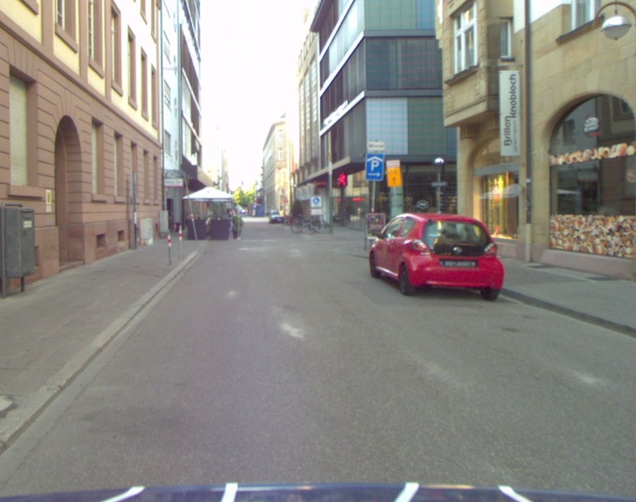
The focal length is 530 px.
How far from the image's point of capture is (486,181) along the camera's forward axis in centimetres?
1766

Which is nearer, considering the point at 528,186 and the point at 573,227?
the point at 573,227

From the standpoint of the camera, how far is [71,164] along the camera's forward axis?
12.9 metres

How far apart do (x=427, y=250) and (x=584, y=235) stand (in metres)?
4.96

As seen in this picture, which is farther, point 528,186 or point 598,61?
point 528,186

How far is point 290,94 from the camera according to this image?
238 ft

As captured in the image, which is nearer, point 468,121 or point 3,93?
point 3,93

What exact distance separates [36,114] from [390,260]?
7.60 meters

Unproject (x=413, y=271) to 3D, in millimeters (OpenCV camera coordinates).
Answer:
(1477, 321, 9251)

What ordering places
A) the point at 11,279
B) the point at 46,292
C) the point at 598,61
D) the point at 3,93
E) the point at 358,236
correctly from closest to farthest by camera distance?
the point at 11,279 → the point at 3,93 → the point at 46,292 → the point at 598,61 → the point at 358,236

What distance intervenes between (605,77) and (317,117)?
134 ft

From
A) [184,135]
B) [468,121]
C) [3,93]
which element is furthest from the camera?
[184,135]

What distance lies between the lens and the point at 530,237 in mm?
14046

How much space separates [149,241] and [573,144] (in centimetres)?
1494

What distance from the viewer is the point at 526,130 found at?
46.8ft

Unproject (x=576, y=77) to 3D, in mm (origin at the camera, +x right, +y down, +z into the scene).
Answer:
(5316, -3722, 12134)

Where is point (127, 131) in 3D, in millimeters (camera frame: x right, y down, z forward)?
(-7023, -4377, 18342)

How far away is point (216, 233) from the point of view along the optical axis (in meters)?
25.3

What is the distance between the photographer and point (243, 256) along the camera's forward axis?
18.1 m

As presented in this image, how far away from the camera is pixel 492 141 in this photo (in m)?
16.1

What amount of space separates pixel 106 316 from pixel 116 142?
37.9 ft

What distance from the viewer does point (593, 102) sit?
38.8 feet

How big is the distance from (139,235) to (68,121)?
9.00 metres
